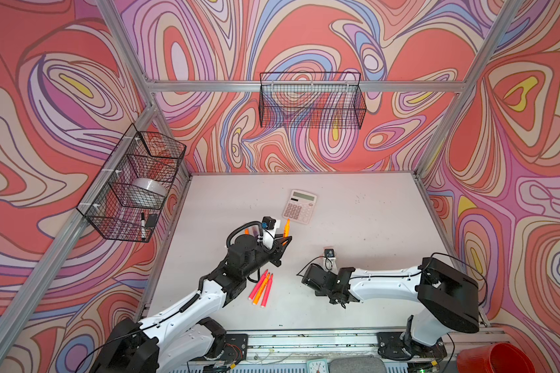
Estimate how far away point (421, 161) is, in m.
1.25
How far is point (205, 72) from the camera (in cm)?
90.5
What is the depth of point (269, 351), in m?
0.74
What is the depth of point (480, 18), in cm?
79.0
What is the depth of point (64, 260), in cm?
55.6
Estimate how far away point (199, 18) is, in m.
0.78
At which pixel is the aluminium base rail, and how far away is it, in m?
(282, 357), 0.735 m
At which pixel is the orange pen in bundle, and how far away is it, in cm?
(264, 281), 86.9 cm
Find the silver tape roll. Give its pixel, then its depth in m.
(144, 193), 0.709 m
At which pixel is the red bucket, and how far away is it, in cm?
(472, 364), 71.3 cm
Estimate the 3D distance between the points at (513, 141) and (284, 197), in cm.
82.4
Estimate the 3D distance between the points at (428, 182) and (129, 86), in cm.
134.6
